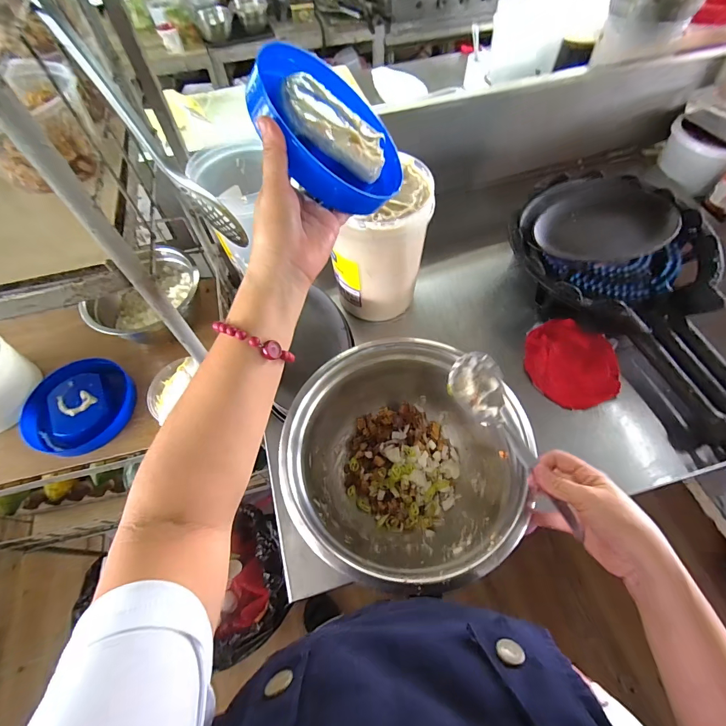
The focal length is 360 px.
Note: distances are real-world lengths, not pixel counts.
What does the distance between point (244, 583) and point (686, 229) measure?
1.191m

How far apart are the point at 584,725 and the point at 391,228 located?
1.522 feet

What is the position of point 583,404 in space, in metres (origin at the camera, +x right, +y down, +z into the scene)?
(0.348, 0.066, 0.576)

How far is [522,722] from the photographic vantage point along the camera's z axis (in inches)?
6.96

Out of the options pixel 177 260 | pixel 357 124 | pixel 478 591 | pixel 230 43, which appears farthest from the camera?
pixel 230 43

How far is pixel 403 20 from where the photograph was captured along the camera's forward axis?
201.9 cm

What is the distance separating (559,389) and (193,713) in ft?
1.912

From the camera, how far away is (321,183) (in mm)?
327

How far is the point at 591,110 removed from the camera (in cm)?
89.5

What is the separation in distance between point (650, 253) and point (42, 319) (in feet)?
3.765

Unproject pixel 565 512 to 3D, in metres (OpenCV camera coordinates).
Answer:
(0.199, 0.148, 0.359)

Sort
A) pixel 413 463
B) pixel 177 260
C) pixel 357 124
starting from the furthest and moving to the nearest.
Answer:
pixel 177 260 > pixel 413 463 > pixel 357 124

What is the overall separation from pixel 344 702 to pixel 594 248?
0.713 m

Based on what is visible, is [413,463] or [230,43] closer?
[413,463]

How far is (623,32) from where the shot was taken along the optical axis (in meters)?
0.780

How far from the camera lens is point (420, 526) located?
1.607 feet

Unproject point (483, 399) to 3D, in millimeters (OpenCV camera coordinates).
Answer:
(135, 41, 409)

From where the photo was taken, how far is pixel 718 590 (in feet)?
3.635

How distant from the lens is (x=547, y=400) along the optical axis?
576 mm

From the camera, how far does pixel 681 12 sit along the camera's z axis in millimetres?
727

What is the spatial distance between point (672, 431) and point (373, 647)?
575 millimetres

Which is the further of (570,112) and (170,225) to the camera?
(570,112)

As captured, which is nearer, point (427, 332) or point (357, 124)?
point (357, 124)
